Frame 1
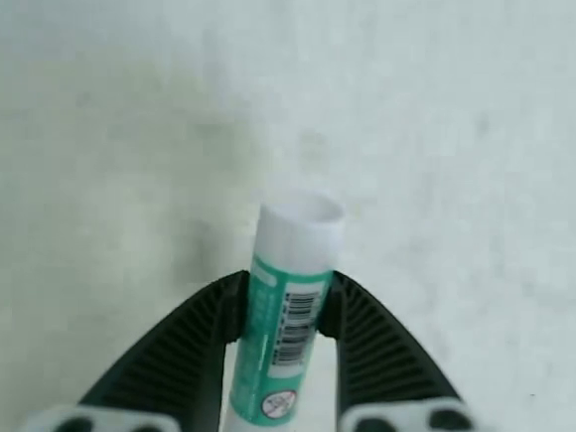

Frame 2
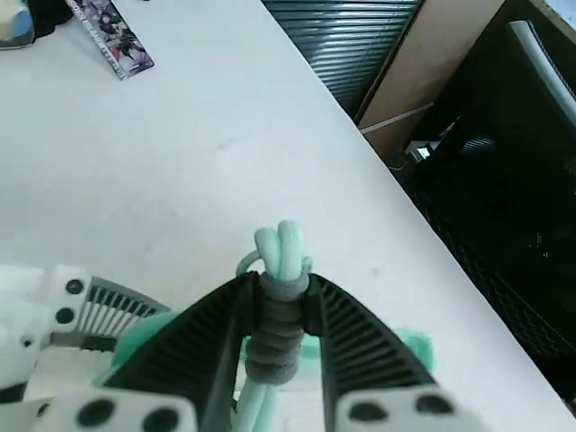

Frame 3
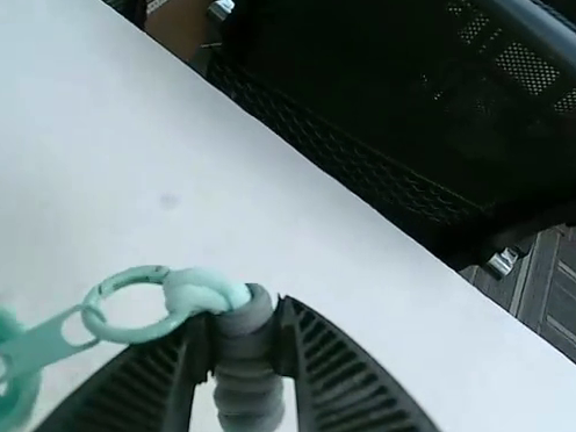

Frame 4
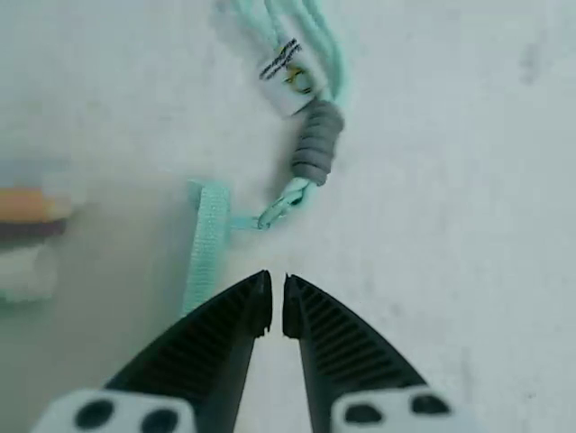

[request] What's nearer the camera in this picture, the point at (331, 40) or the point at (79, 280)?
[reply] point at (79, 280)
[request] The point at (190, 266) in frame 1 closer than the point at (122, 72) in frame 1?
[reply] No.
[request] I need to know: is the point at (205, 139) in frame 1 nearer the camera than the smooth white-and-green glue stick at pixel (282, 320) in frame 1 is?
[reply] No.
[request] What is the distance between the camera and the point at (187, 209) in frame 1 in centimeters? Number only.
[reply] 18.1
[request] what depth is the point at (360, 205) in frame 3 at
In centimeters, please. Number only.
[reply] 46.8
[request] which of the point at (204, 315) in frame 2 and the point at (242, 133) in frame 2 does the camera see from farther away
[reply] point at (242, 133) in frame 2
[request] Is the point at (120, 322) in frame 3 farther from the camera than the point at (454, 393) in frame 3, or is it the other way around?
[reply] point at (454, 393) in frame 3
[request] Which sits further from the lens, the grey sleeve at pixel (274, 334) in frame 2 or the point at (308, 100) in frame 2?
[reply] point at (308, 100) in frame 2
